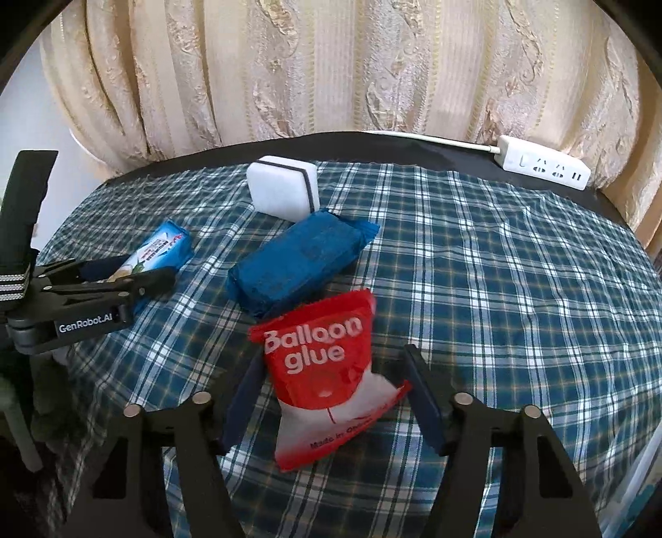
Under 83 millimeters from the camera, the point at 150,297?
No.

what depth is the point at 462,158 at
27.4 centimeters.

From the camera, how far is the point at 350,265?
17.1 centimeters.

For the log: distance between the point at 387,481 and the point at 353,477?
1.6 centimeters.

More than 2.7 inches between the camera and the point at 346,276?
Yes.

